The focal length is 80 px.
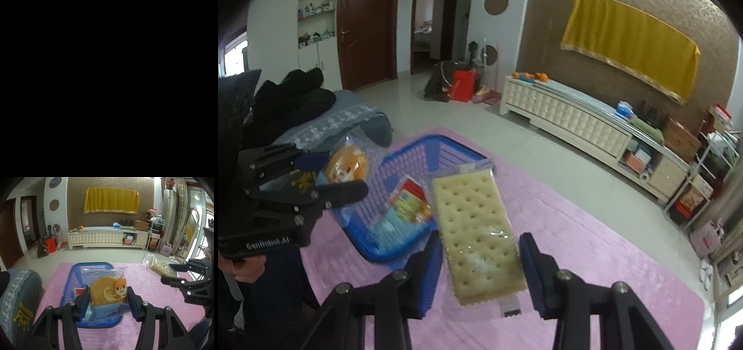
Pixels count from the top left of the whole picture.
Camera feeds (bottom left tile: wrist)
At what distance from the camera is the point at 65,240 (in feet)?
5.55

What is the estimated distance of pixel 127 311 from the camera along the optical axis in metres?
0.10

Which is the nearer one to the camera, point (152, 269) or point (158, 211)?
point (152, 269)

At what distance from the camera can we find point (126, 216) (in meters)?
1.48

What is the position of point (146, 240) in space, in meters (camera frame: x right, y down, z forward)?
(0.803, -0.550, 1.516)

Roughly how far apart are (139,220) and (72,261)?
1637 millimetres

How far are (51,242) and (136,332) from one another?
6.097 feet

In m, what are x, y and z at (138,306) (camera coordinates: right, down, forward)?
(0.032, 0.042, 0.074)

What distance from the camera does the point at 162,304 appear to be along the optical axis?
0.31 meters

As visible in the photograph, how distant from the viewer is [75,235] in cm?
136.4

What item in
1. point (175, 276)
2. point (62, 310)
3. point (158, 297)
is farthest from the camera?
point (158, 297)

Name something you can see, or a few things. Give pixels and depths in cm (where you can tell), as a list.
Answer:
- round cake packet (107, 294): 9.8 cm
- blue basket (67, 290)

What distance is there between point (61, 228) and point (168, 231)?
7.733 feet

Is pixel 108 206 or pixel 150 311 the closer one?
pixel 150 311

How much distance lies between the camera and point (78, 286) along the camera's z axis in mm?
328

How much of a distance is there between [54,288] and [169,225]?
2.06m

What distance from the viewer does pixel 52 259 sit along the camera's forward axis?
1.27m

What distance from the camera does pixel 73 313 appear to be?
2.51 inches
